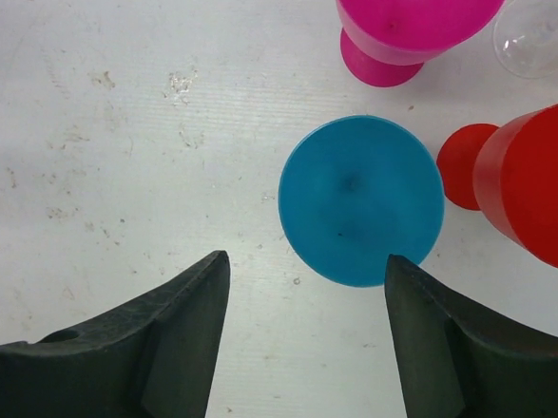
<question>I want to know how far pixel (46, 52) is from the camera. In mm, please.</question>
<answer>384 millimeters, roughly.</answer>
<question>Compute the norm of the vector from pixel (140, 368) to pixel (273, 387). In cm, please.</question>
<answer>About 36.1 centimeters apart.</answer>
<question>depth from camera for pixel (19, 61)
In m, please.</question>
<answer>It's 0.388 meters away.</answer>
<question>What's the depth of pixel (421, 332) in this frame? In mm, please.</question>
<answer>97 millimeters, roughly.</answer>
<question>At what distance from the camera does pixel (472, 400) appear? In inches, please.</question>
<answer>Roughly 2.6 inches from the viewpoint.</answer>
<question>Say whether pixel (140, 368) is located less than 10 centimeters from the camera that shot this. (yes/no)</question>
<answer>yes</answer>
